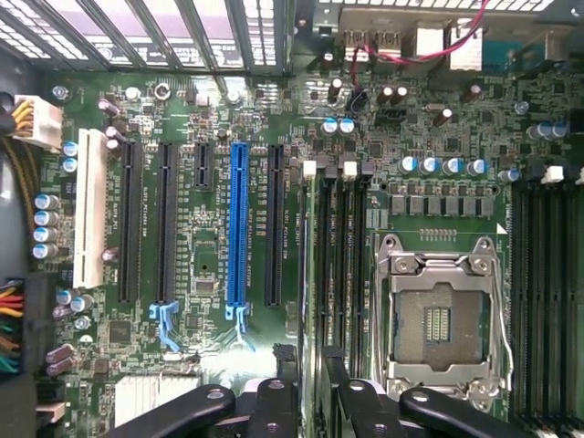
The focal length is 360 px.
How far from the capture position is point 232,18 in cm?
15.4

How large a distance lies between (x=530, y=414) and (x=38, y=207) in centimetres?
30.6

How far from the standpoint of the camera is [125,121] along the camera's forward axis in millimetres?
208

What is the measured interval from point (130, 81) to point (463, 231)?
215 mm

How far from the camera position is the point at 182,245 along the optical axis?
0.682 feet

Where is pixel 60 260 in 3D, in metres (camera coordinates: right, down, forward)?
(-0.133, 0.021, 0.205)

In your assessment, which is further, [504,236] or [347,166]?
[504,236]

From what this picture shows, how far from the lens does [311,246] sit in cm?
18.8

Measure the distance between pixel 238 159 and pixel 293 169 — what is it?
32 mm

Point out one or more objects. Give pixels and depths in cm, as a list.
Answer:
- white latch (309, 168): 19.2 cm
- matte green motherboard (205, 260): 20.8 cm
- ram (310, 275): 20.6 cm
- empty CPU socket (438, 319): 20.8 cm

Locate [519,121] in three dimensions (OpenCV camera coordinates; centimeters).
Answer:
(13.8, -6.1, 21.5)

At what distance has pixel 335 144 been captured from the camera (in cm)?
21.1

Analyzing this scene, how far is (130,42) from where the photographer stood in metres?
0.179

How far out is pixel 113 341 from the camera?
0.673 feet

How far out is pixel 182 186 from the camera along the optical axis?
0.208 metres

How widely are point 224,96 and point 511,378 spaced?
9.29 inches
